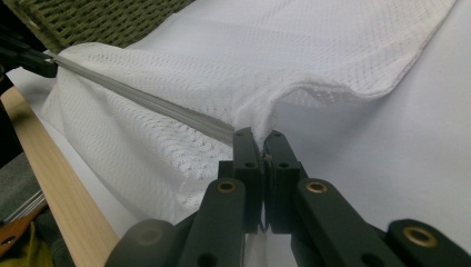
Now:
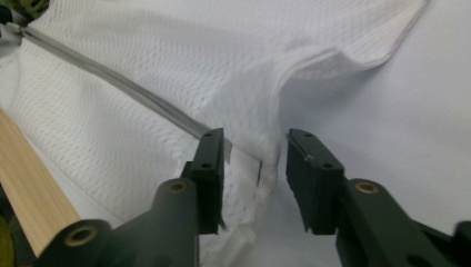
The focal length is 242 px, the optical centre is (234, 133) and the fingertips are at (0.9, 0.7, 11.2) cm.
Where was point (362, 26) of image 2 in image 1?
[366, 68]
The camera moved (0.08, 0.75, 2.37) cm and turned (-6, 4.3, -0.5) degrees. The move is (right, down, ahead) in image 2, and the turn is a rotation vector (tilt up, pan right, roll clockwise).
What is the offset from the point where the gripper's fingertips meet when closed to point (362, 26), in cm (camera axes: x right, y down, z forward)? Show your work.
In image 1: (366, 68)
Lens distortion: small, but the point shifts too little to triangulate reliably
Estimated depth ≈ 18.9 cm
Right of the camera = (x − centre x) × depth / focal length = (362 − 234) × 18.9 / 242 = 10.0 cm
Down from the camera = (y − centre y) × depth / focal length = (26 − 133) × 18.9 / 242 = -8.4 cm
From the fingertips = (right, down, depth) − fingertips = (10.0, -8.4, 18.9) − (0.9, 0.7, 11.2) = (9.1, -9.1, 7.7) cm
Between the fingers? no
